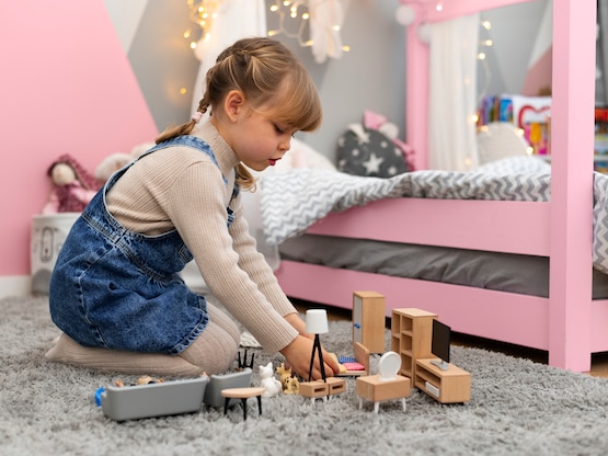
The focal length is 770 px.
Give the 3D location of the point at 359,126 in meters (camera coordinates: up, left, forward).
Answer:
(0.38, -0.21, 2.87)

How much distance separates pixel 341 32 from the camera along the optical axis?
2.90 meters

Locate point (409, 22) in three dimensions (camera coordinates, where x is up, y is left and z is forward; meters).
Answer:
(0.74, -0.38, 2.78)

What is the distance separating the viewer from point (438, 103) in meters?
2.76

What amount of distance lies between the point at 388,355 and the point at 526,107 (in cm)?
215

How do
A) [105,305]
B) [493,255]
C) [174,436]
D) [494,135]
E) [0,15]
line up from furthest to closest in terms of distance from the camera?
[494,135] → [0,15] → [493,255] → [105,305] → [174,436]

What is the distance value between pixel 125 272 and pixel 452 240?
756 millimetres

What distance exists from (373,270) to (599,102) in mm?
1825

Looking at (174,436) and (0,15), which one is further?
(0,15)

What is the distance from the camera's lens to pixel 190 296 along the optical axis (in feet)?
4.50

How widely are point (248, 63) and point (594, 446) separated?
774mm

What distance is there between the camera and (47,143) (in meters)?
2.45

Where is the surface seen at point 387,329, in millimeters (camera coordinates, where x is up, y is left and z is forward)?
(-244, -200, 1867)

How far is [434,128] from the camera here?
2.78 metres

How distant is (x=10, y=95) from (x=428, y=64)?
57.3 inches

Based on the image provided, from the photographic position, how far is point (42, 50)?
2420mm

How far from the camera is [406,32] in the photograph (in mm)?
2916

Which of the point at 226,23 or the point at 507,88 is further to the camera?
the point at 507,88

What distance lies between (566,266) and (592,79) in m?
0.36

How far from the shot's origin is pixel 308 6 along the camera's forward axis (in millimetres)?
2647

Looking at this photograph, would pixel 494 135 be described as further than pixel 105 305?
Yes

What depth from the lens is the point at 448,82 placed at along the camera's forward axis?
2.73m

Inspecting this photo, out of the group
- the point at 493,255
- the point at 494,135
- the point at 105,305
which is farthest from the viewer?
the point at 494,135
